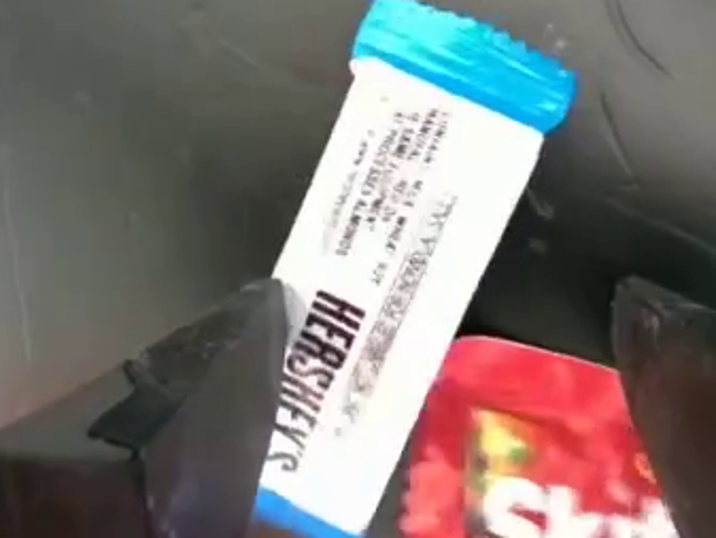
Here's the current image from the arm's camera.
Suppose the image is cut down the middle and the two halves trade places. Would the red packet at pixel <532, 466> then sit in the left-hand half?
yes
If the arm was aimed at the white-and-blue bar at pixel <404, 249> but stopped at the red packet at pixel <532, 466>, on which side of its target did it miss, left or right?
right
